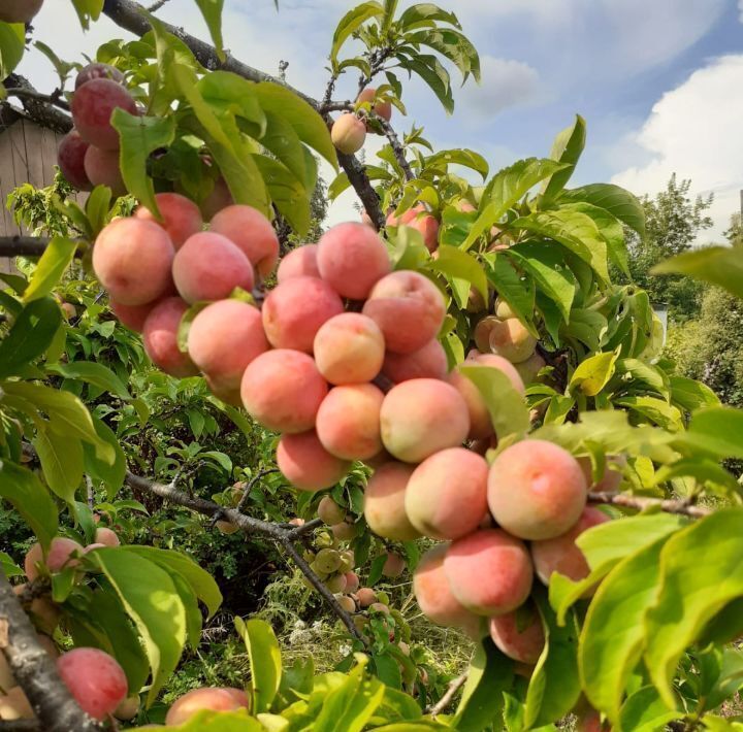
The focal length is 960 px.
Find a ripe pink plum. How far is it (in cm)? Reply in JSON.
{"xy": [536, 490], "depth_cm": 37.5}
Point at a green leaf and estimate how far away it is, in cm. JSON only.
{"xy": [617, 627], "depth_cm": 36.2}
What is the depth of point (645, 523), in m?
0.372
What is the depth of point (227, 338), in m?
0.426
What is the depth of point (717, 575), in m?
0.345
